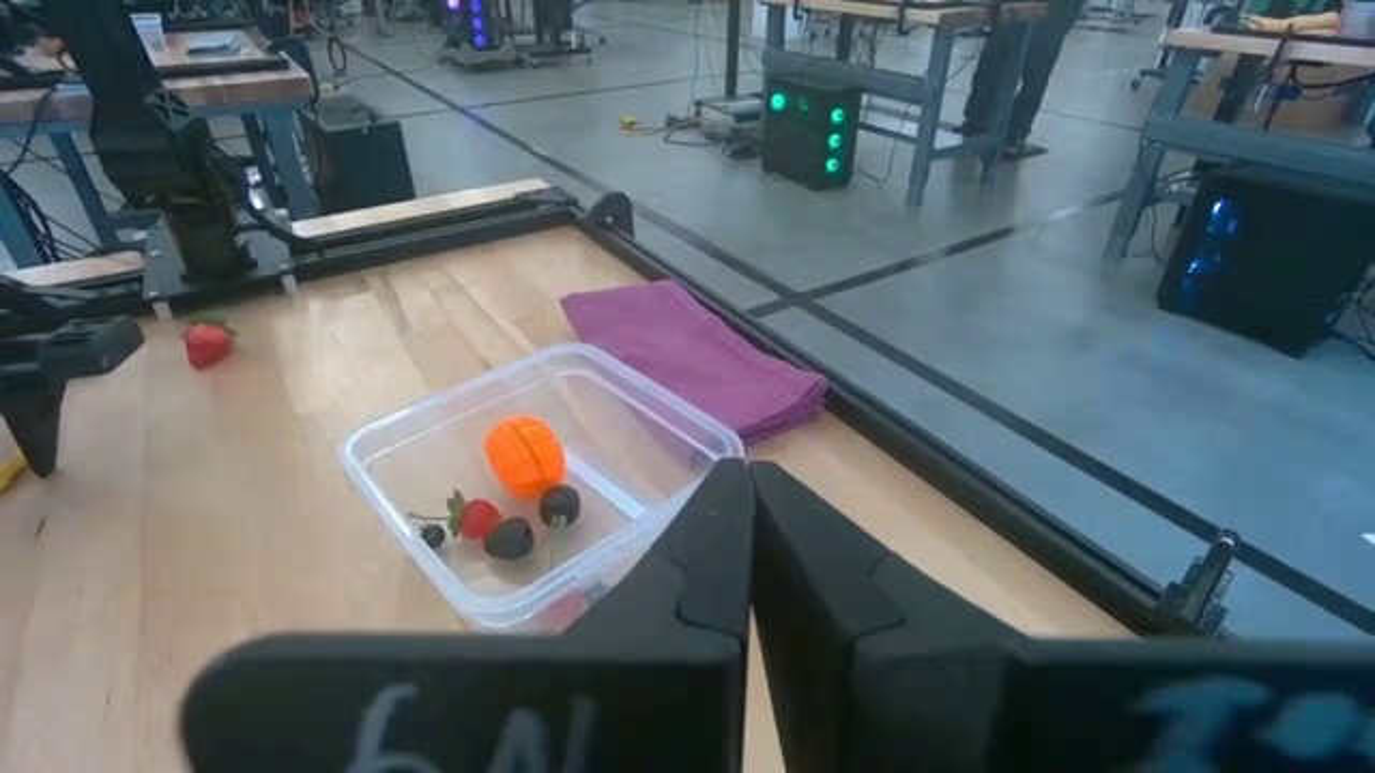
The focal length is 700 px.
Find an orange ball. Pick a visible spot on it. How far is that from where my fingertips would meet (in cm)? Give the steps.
Where the fingertips would meet: at (752, 499), depth ≈ 10.9 cm
Orange ball: at (527, 454), depth ≈ 41.1 cm
Forward = object depth - fingertip depth = 41.1 - 10.9 = 30.2 cm
Right of the fingertips ≈ -10.3 cm
Down from the fingertips ≈ 2.5 cm
Total distance = sqrt(forward^2 + right^2 + down^2) = sqrt(30.2^2 + (-10.3)^2 + 2.5^2) = 32.0 cm
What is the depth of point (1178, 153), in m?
2.85
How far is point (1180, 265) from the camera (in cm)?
249.8
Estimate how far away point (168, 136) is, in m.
0.58
